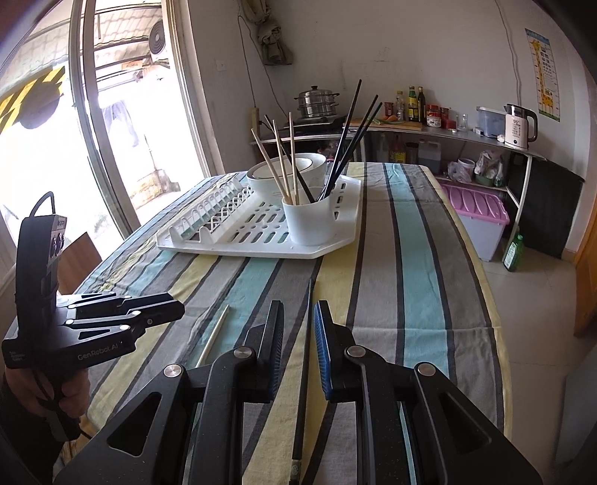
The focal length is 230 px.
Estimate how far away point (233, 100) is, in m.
1.190
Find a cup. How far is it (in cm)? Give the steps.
Location: (312, 223)
Edge pixels: (287, 224), (334, 219)
Span in the image = √((334 − 287)² + (224 − 219)²) = 47 px
True span ≈ 6.3 cm
Depth = focal length × true span / span in the image = 230 × 6.3 / 47 = 30.8 cm
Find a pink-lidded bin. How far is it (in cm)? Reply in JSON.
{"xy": [484, 216], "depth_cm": 92.8}
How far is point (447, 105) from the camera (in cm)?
103.7
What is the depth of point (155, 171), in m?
3.178
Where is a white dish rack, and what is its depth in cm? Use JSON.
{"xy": [231, 223], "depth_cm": 40.7}
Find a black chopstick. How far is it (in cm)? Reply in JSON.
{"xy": [299, 430], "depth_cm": 13.8}
